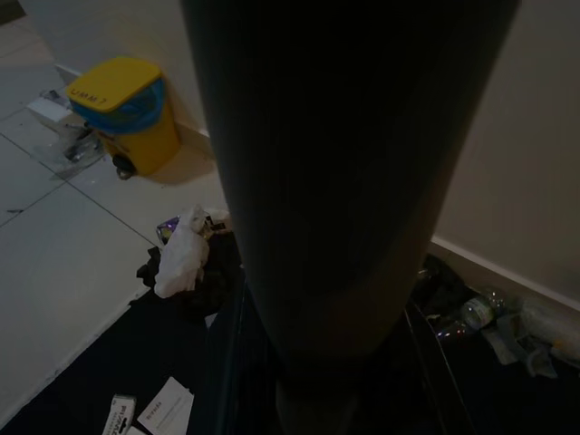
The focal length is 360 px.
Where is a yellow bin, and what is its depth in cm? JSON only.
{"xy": [120, 97], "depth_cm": 76.1}
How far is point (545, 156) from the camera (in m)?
0.419
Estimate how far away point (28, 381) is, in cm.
60.6
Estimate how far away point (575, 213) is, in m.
0.441
